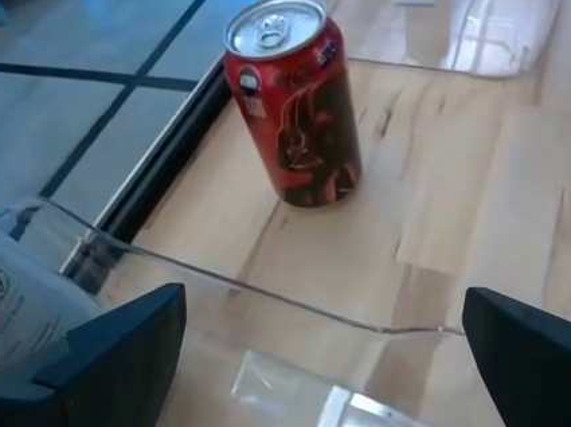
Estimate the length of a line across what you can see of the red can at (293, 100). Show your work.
Actual size: about 6.2 cm
Edges: (239, 108), (349, 92)
Apparent size = sqrt((349 - 239)^2 + (108 - 92)^2) = 111 px
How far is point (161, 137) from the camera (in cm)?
35.7
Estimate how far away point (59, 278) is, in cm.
18.1
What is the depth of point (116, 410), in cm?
7.3
